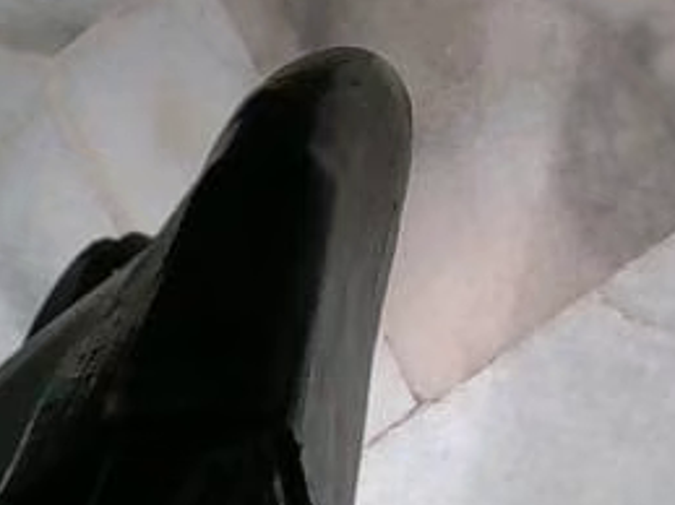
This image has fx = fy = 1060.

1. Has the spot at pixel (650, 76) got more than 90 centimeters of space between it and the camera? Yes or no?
no
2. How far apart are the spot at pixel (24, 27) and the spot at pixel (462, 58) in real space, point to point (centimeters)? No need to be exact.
27 centimeters
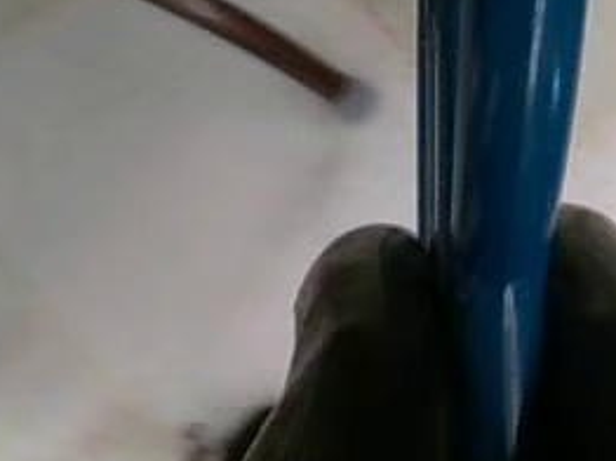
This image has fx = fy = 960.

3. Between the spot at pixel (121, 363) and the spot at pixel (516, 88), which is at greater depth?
the spot at pixel (121, 363)
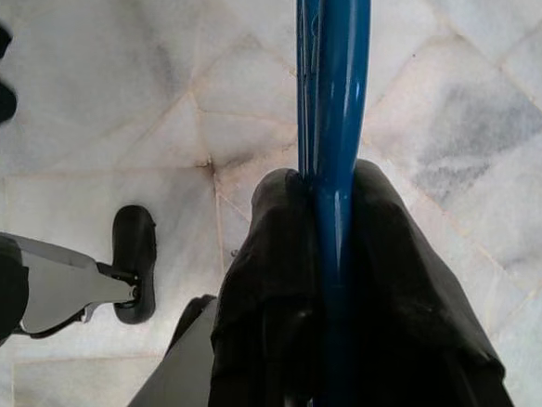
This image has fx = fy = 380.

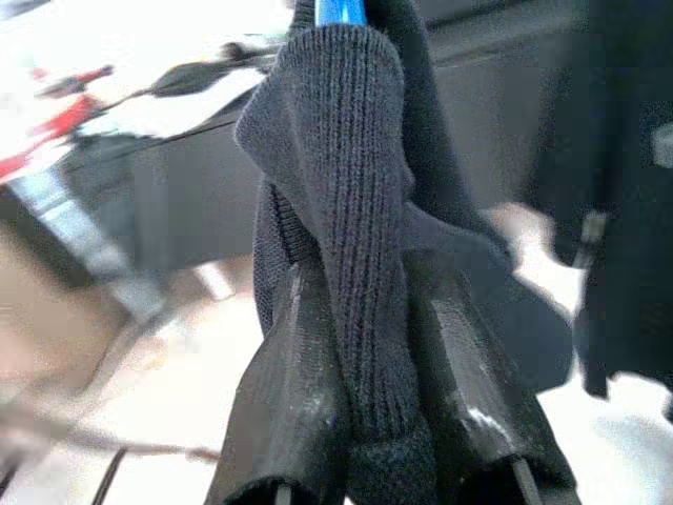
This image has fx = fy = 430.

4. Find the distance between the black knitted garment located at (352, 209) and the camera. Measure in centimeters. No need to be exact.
6 centimeters
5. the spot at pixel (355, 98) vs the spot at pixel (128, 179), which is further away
the spot at pixel (128, 179)
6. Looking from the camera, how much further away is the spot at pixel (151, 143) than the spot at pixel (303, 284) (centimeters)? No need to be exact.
75 centimeters
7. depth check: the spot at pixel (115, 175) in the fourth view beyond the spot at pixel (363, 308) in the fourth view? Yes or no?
yes
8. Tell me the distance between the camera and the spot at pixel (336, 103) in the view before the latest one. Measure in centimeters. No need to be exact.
6 centimeters
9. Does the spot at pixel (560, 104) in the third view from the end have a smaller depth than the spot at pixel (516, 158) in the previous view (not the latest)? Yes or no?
yes
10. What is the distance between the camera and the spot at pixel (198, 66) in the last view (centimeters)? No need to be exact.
83 centimeters
